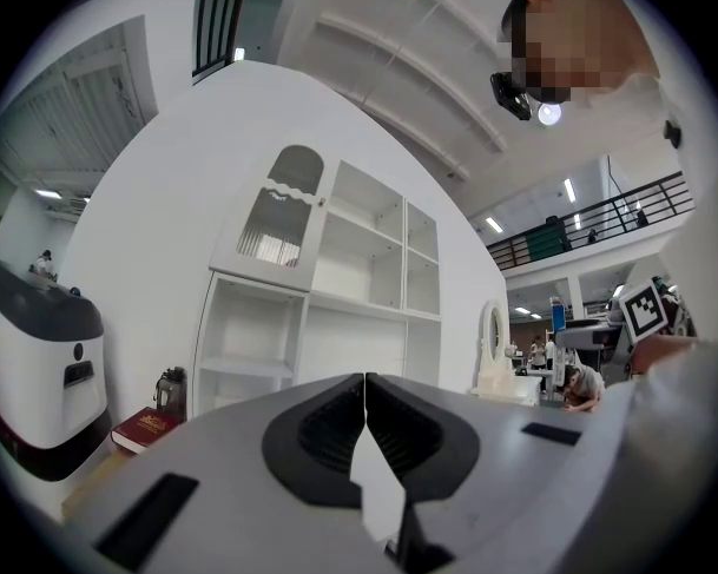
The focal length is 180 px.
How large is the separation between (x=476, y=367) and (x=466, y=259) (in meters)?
1.02

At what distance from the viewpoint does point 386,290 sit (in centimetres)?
83.5

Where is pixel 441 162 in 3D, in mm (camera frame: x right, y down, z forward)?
(2307, -3526, 4134)

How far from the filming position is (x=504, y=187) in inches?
139.96

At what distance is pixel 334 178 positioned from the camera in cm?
65.5

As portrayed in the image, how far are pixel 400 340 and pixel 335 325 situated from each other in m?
0.43

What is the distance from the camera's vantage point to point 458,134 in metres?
3.53

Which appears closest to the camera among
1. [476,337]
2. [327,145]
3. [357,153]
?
[327,145]

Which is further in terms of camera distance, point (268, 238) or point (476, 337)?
point (476, 337)

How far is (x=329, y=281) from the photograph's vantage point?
2.766ft

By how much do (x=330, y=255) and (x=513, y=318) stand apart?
7.50 metres

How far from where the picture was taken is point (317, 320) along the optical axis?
80.8 centimetres

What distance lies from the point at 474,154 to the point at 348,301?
5980 millimetres

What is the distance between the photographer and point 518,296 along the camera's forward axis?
12.603 ft

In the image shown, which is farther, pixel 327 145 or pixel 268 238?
pixel 327 145

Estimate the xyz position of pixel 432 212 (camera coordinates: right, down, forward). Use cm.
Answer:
(64.5, -65.9, 144.2)

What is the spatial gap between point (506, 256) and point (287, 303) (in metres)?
4.89

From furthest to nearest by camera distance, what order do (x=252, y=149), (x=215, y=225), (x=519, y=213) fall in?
(x=519, y=213) → (x=252, y=149) → (x=215, y=225)

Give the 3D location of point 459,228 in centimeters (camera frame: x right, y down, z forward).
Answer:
(104.1, -61.7, 165.9)

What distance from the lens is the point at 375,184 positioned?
838 mm

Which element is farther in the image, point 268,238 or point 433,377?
point 433,377

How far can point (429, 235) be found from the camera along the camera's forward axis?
1047mm

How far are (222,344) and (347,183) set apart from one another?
0.93 m
